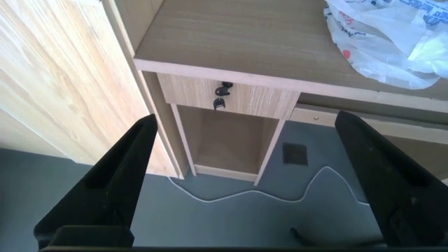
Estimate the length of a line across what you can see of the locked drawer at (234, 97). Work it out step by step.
True size: about 28.3 cm
Edges: (162, 88), (294, 105)
Size in the image = sqrt((294 - 162)^2 + (105 - 88)^2) = 133 px
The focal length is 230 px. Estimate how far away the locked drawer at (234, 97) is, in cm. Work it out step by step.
Depth = focal length * true size / size in the image = 230 * 28.3 / 133 = 48.9 cm
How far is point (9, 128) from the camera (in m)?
0.72
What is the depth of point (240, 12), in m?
0.50
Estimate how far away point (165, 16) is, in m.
0.48
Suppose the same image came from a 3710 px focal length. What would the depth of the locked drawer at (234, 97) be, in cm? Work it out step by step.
Depth = focal length * true size / size in the image = 3710 * 28.3 / 133 = 789.4 cm
